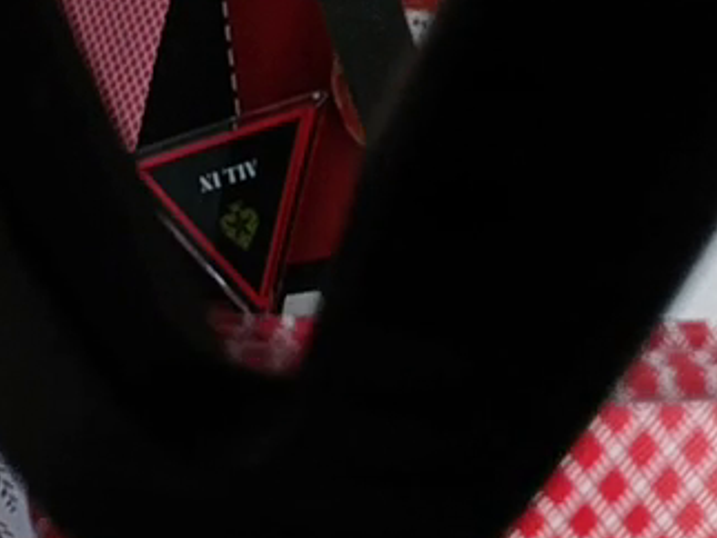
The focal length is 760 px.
From the viewpoint of this photo, the point at (x=205, y=85) is 9 inches away.
Between the point at (x=187, y=110) and the point at (x=349, y=45), the lens is nearest to the point at (x=349, y=45).
Measured point to point, the point at (x=678, y=401) and the point at (x=172, y=134) are 8 inches apart.
The range from the camera to the point at (x=296, y=174) is 8 inches.
Relative to the camera, the point at (x=200, y=36) sits at a depth of 9 inches.
